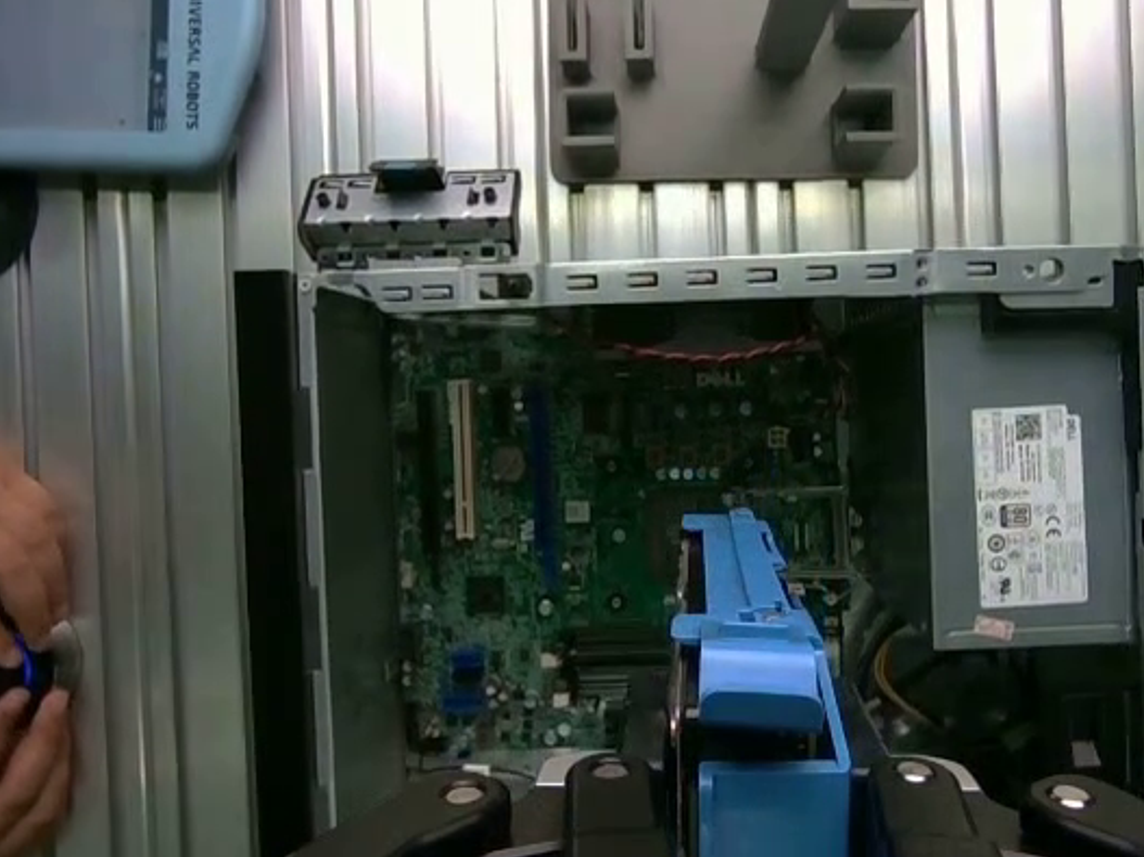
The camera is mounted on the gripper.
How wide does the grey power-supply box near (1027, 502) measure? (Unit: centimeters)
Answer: 7.8 cm.
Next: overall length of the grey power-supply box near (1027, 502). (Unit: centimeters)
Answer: 12.0 cm.
